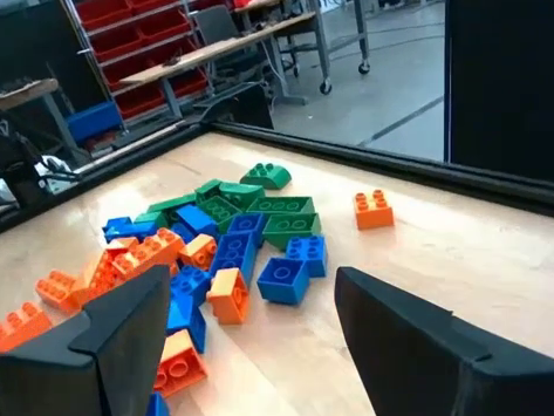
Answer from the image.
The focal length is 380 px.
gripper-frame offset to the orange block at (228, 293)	0.6 centimeters left / 10.2 centimeters down / 15.3 centimeters forward
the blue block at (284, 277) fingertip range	19.8 centimeters
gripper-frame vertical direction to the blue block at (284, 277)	down
